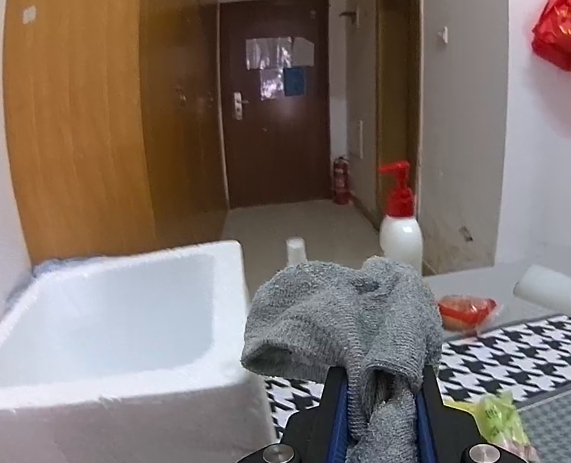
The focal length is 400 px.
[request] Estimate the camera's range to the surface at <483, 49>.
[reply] about 132.3 cm
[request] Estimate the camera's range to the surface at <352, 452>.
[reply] about 9.6 cm
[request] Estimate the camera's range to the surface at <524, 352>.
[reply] about 36.4 cm
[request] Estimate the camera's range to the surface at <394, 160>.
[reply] about 280.7 cm
